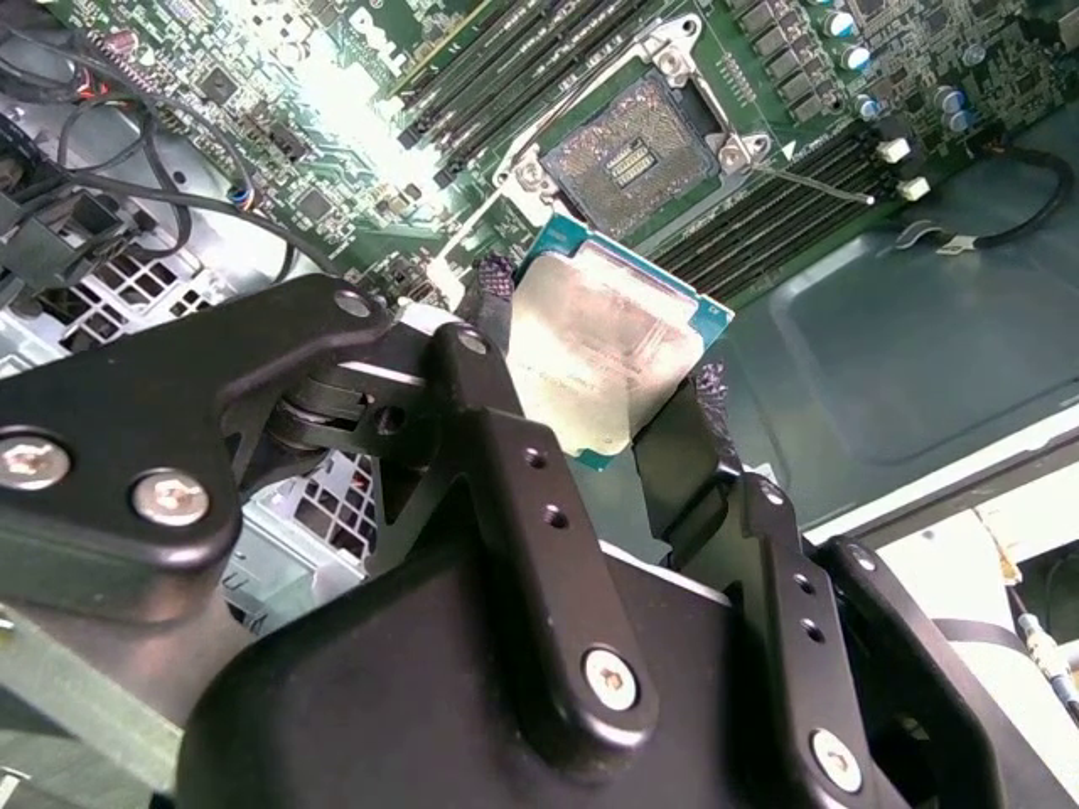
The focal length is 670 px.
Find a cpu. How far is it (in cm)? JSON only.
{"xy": [601, 346], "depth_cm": 14.4}
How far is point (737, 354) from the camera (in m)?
0.305
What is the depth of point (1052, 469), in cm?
18.3
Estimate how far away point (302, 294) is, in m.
0.101
